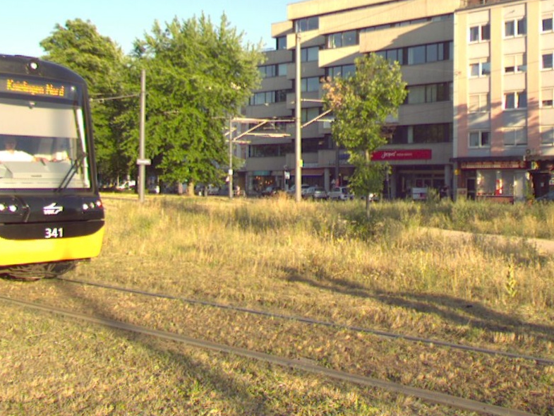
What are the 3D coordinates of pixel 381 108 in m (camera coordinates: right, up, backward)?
(2.59, 2.39, -17.12)

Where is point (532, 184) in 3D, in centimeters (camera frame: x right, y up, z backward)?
(2072, 182, -5580)

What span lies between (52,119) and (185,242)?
702cm

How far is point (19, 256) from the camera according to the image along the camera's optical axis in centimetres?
1057

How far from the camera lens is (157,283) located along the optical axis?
10848 mm

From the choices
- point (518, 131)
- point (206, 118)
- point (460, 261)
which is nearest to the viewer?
point (460, 261)

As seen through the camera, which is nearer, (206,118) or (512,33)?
(512,33)

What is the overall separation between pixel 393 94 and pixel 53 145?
324 inches

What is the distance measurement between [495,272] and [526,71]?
1932 inches

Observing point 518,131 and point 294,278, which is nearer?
point 294,278

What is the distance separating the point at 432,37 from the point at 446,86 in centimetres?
492

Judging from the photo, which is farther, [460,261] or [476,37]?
[476,37]

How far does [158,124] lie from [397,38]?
26.6m

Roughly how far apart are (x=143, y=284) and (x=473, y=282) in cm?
498

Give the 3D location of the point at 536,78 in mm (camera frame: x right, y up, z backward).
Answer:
(20772, 10039, -54710)

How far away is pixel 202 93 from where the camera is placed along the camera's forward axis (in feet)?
192

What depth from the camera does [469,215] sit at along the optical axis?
23980mm

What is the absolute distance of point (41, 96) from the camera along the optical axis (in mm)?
11628

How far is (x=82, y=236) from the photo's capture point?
11.4 meters

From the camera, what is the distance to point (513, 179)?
56.7 meters

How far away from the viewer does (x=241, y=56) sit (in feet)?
203

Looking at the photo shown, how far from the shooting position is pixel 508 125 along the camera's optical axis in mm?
56614

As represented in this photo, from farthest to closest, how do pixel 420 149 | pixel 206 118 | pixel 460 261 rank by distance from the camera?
1. pixel 420 149
2. pixel 206 118
3. pixel 460 261
